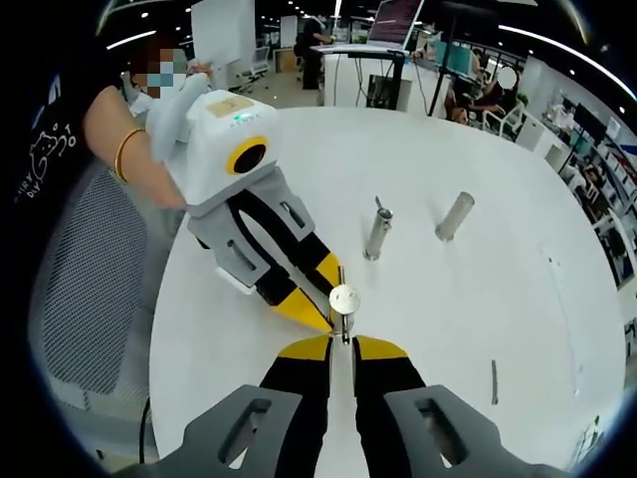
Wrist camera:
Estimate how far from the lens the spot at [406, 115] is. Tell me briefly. The camera sees the spot at [406, 115] at a depth of 18.3 in.
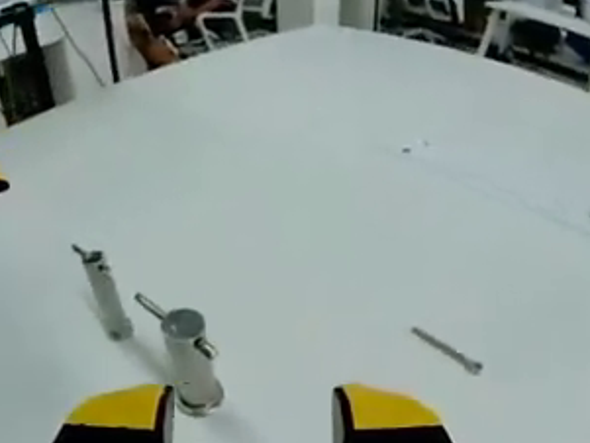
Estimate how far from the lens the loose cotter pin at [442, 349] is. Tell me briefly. The camera sees the loose cotter pin at [442, 349] at a depth of 9.3 in.
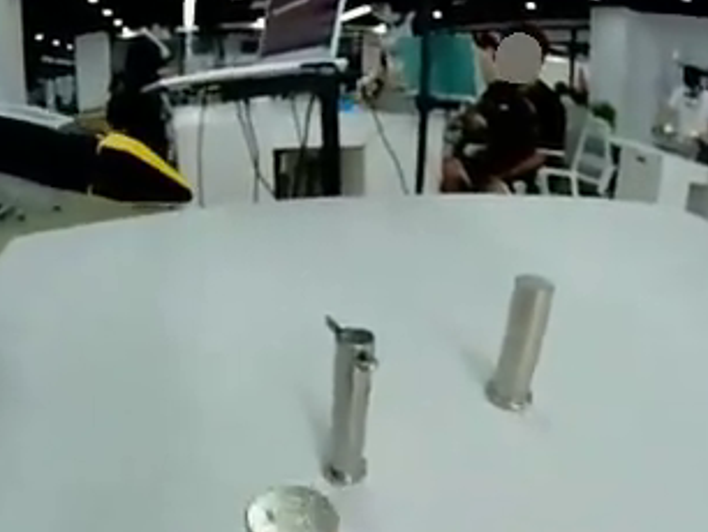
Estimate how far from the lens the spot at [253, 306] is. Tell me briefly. The camera sees the spot at [253, 306] at a depth of 12.8 in.
